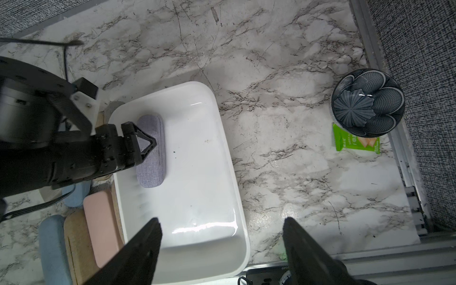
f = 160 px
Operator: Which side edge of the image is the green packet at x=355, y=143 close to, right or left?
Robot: right
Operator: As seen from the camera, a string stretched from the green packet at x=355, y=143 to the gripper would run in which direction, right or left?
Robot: left
